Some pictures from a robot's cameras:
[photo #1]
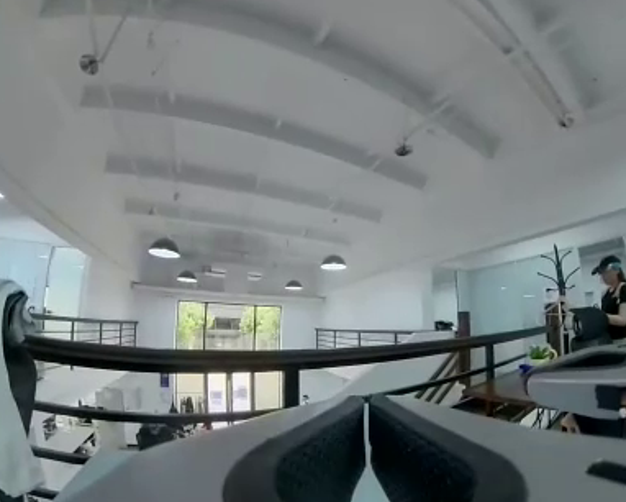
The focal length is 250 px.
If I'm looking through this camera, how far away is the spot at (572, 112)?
5.9 feet
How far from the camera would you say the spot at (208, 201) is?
16.9 feet
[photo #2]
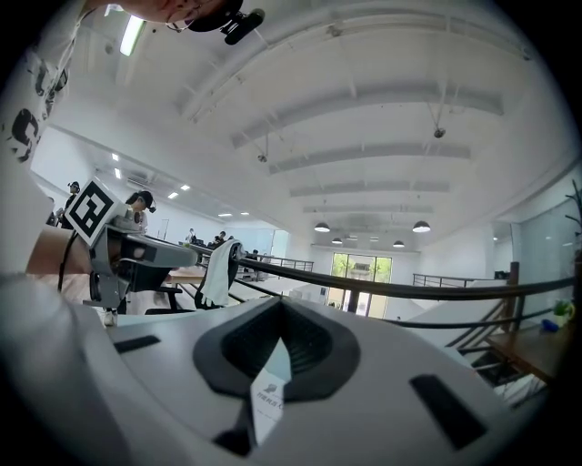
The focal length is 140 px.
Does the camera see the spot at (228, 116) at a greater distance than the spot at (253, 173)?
no
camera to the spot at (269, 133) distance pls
8.8 feet
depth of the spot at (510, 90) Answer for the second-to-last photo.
7.0 feet
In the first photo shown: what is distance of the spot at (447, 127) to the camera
9.3 feet
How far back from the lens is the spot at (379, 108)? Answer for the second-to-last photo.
10.0 feet
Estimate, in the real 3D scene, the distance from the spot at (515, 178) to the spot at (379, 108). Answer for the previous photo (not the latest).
7.5 feet
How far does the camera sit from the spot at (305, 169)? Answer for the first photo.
14.6 feet
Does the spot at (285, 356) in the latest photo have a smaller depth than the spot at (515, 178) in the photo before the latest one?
yes
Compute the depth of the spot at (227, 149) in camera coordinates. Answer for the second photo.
9.9 feet
